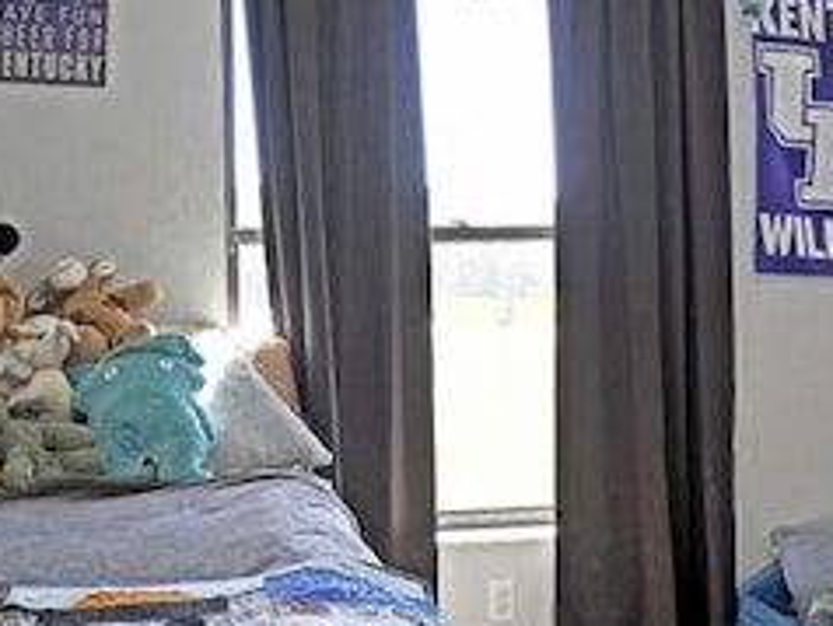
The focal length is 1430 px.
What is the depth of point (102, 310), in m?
3.354
